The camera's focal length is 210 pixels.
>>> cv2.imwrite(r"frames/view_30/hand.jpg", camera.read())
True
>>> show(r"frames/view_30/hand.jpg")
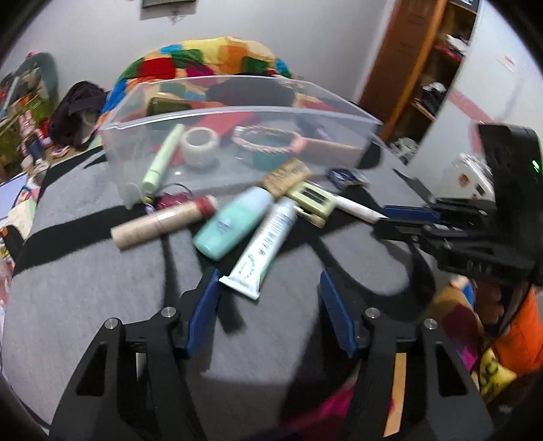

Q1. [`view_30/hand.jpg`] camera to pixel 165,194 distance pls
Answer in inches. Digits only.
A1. 6.3

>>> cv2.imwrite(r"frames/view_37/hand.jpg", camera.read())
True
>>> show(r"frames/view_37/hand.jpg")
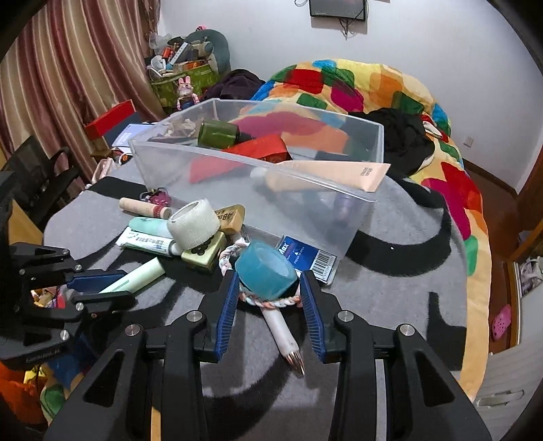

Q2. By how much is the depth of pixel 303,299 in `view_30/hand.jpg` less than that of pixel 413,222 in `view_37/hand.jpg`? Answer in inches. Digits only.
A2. 2.5

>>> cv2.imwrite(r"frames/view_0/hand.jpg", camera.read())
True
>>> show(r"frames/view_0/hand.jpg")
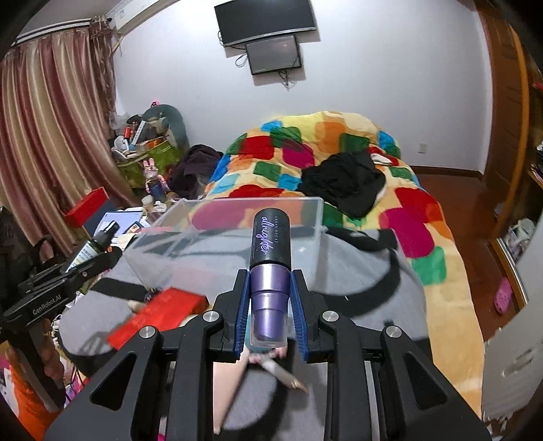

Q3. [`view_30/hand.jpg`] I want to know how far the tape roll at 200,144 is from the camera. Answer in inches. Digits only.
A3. 5.7

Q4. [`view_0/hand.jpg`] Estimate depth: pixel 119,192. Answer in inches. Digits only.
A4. 62.7

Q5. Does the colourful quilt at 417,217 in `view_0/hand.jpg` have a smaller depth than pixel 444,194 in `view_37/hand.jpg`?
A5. No

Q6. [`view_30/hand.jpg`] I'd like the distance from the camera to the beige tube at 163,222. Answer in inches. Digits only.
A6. 5.3

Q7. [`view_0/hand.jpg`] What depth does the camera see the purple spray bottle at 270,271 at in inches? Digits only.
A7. 4.4

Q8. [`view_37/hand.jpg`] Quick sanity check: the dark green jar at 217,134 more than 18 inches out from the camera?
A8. No

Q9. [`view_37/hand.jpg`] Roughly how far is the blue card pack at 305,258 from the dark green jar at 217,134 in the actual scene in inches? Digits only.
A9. 8.4

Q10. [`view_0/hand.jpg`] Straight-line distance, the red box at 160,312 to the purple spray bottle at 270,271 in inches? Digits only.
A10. 6.5

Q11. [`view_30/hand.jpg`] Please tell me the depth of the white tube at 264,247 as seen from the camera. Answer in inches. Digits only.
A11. 5.2

